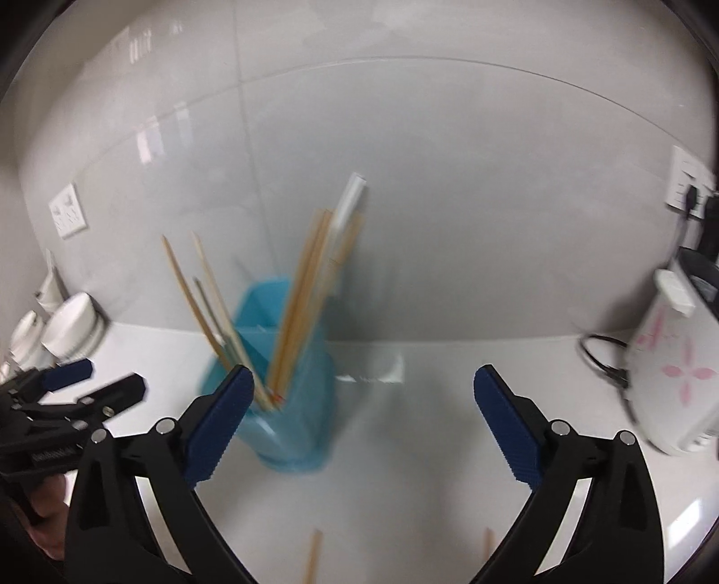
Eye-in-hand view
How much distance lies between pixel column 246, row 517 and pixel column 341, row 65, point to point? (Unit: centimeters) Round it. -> 43
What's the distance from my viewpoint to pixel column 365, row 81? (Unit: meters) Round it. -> 0.18
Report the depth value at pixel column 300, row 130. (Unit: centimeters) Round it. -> 22
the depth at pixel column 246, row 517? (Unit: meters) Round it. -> 0.19
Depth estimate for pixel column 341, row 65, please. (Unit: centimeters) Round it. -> 18
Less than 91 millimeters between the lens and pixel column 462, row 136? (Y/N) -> N
